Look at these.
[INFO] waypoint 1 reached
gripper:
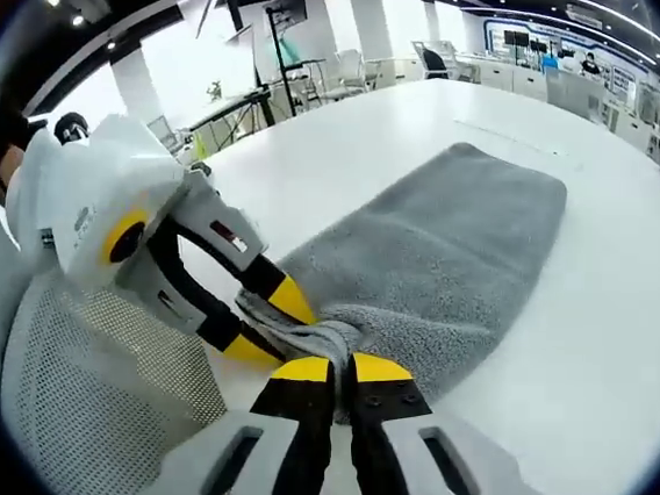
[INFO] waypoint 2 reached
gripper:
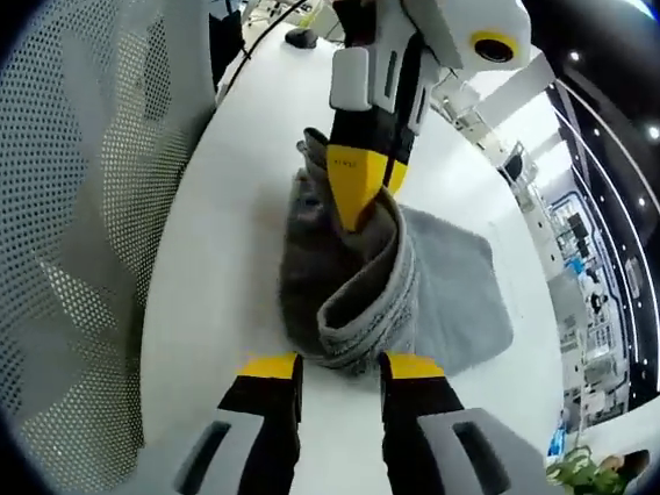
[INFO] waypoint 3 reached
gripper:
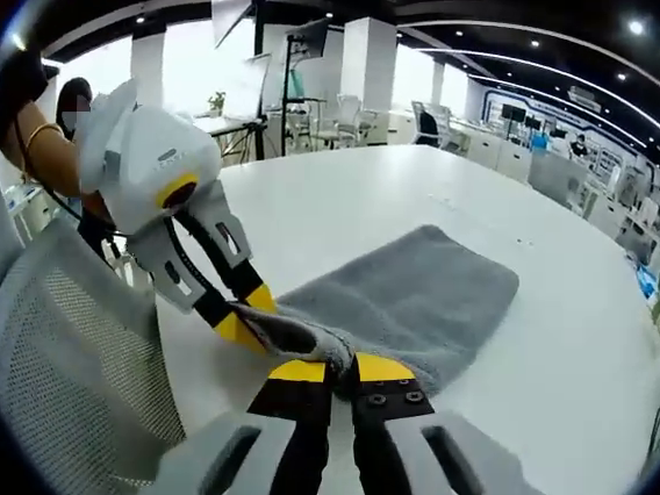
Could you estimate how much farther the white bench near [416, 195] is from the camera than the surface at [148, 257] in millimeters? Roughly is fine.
Approx. 400 mm.

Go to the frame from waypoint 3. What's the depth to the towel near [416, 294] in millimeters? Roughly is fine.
Approx. 257 mm.

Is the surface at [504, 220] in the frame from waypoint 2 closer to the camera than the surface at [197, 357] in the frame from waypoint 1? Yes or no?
No.

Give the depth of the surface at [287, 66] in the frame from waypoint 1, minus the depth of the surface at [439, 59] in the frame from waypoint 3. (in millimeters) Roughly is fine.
-2807 mm.

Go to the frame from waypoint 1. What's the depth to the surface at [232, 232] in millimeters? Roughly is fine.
Approx. 140 mm.

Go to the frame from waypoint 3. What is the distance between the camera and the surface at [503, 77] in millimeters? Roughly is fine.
Approx. 4163 mm.

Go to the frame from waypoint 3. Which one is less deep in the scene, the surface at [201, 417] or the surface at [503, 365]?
The surface at [201, 417].

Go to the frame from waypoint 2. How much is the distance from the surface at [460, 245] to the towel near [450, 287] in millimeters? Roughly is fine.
Approx. 78 mm.

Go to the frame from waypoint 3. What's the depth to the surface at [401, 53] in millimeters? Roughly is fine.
Approx. 3863 mm.

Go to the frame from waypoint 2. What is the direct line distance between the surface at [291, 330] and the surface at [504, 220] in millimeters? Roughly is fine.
Approx. 706 mm.

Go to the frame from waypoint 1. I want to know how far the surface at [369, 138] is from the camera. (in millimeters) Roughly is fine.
Approx. 428 mm.

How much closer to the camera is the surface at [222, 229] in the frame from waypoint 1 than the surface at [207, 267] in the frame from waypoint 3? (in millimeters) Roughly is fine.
169 mm.

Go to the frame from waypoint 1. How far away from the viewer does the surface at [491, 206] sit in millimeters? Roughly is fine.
Approx. 208 mm.

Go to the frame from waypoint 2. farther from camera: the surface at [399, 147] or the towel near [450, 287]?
The towel near [450, 287].

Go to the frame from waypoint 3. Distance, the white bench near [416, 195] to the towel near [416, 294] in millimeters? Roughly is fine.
Approx. 339 mm.

